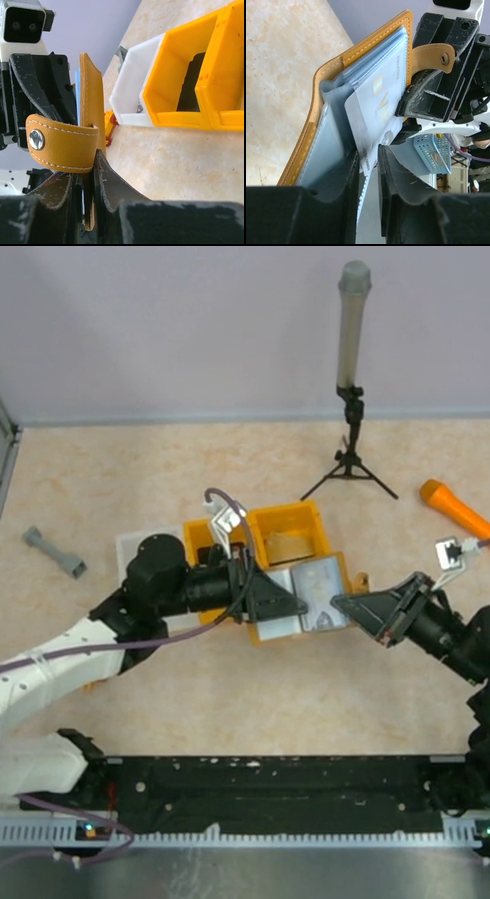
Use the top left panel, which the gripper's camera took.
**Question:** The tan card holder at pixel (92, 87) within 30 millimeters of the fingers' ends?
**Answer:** No

